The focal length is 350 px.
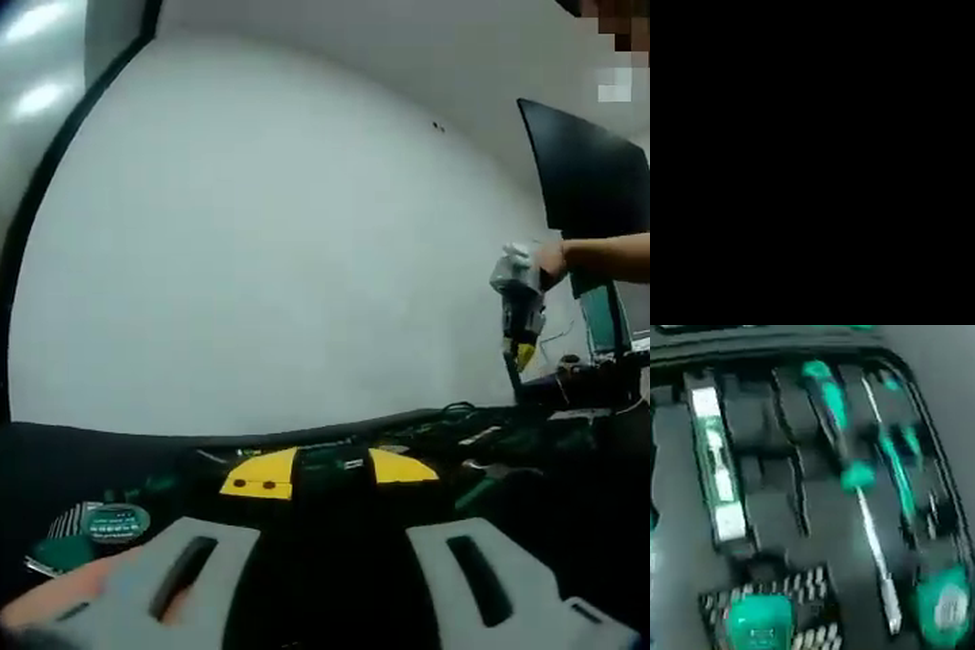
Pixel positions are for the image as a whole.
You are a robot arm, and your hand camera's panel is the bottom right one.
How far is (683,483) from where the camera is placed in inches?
8.09

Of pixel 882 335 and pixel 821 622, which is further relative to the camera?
pixel 882 335

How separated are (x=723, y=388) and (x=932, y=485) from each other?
177mm

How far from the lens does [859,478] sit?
0.24 meters

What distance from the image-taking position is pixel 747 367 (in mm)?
249

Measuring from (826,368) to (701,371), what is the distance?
3.85 inches

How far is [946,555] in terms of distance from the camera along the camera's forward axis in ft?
0.82

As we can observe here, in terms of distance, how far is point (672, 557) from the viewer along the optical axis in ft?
0.62

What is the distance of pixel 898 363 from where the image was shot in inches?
11.65

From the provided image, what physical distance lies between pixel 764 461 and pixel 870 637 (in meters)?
0.14

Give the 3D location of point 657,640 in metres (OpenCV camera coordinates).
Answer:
(-0.088, 0.089, 0.173)

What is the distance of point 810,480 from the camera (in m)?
0.23

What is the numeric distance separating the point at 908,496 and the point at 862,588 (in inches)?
3.11

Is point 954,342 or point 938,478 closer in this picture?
point 938,478

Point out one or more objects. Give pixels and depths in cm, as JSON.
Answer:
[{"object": "tape measure", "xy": [943, 609], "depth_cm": 22.8}, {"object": "spirit level", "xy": [716, 471], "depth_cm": 21.4}]

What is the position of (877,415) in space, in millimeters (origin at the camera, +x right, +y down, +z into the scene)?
(52, -57, 271)

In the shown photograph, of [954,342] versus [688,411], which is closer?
[688,411]

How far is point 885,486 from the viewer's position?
0.825 feet
